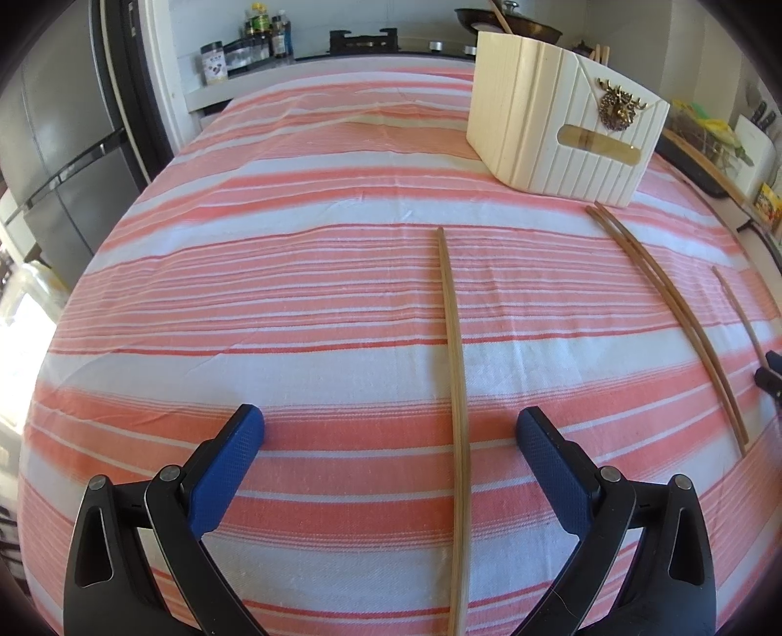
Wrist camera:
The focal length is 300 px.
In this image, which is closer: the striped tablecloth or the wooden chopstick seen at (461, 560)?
the wooden chopstick
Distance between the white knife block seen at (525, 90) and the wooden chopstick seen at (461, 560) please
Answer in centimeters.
26.1cm
